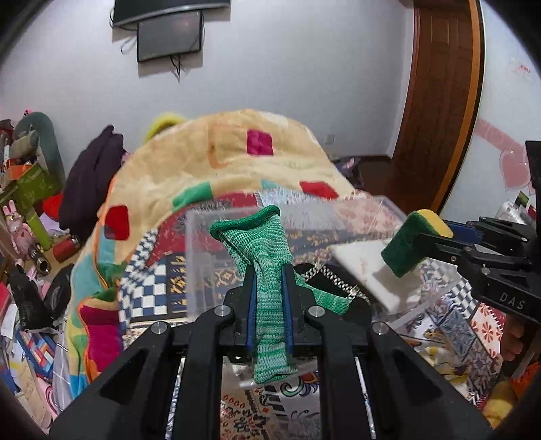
<question>Range to the spot at x=335, y=124?</question>
<answer>1.59 m</answer>
<question>Answer this for the image: the spot at x=313, y=353 closer to the camera than the spot at x=301, y=105?</question>
<answer>yes</answer>
<question>is the spot at x=200, y=84 closer than 0.5 m to the camera</question>
<answer>no</answer>
<question>From where the camera stands, is the spot at x=408, y=149 or the spot at x=242, y=50 closer?</question>
<answer>the spot at x=242, y=50</answer>
